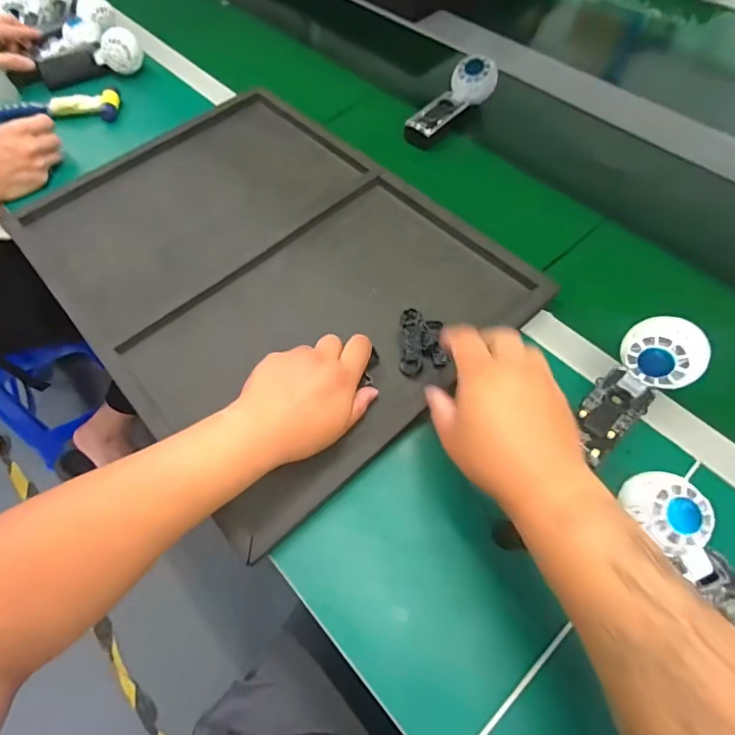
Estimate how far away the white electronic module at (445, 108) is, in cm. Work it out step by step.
Edge pixels: (491, 60), (416, 145)
True span ≈ 16.6 cm
Apparent span = sqrt((491 - 416)^2 + (145 - 60)^2) = 113 px
Focal length ≈ 480 px
Depth = focal length * true span / apparent span = 480 * 16.6 / 113 = 70.5 cm
